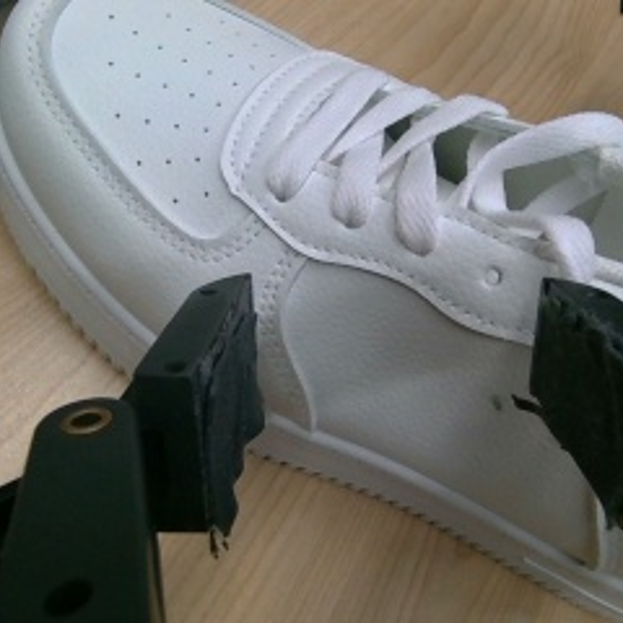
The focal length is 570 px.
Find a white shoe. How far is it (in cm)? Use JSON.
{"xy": [201, 162], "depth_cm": 13.0}
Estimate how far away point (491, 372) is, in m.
0.121
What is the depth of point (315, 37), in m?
0.247
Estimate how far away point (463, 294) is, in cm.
11.7
